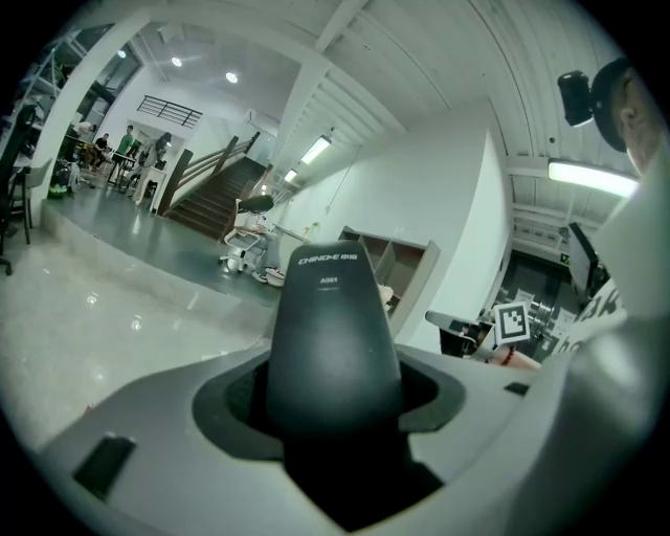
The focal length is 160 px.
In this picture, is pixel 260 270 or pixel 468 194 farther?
pixel 260 270

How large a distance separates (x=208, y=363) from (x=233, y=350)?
4.540ft

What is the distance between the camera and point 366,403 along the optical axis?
6.0cm

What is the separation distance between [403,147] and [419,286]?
5.079ft

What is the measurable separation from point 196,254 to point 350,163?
8.647ft

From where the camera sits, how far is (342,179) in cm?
234.5

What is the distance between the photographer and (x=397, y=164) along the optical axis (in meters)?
1.351

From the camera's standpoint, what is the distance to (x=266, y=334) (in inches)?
55.52

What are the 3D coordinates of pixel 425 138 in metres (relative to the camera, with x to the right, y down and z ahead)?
(0.878, -1.235, 1.123)

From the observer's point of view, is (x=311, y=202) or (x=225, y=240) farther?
(x=311, y=202)

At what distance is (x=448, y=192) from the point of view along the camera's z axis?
0.826 metres

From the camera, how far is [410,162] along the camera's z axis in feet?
3.939

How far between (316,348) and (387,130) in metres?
2.652

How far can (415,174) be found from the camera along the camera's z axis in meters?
1.116

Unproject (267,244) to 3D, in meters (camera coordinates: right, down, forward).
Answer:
(-0.829, -0.305, 1.905)

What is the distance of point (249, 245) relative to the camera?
1770mm

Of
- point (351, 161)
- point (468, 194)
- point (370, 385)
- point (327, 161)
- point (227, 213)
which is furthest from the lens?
point (327, 161)

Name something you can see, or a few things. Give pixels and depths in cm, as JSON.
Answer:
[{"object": "black telephone handset", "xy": [332, 326], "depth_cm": 8.4}]
